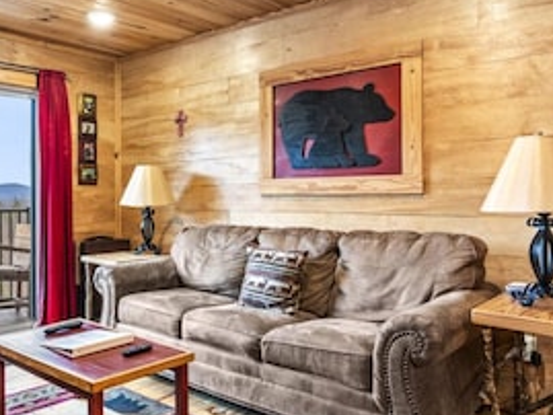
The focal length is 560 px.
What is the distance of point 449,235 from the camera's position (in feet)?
10.6

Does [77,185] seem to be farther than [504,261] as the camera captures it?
Yes

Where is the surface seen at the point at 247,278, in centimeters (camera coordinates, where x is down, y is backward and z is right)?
(43, -343, -20)

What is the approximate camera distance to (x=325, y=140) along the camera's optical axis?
3.78 m

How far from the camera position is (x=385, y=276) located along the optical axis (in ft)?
10.6

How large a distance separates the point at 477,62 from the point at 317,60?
38.7 inches

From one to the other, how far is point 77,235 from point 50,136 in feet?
2.91

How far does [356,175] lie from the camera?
12.1 ft

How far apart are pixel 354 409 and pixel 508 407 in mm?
1000

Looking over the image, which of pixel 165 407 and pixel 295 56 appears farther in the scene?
pixel 295 56

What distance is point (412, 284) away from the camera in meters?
3.13

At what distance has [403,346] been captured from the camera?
93.5 inches

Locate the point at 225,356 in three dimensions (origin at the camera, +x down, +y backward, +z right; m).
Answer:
(0.78, -2.94, -0.29)

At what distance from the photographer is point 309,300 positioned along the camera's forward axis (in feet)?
10.9

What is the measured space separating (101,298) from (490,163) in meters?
2.52

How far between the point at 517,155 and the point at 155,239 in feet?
9.67

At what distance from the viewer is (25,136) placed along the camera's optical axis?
4.42 m

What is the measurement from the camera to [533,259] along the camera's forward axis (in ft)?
8.98

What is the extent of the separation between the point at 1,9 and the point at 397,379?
3.37m

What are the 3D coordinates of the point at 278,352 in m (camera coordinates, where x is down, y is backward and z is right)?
(0.69, -2.73, -0.01)
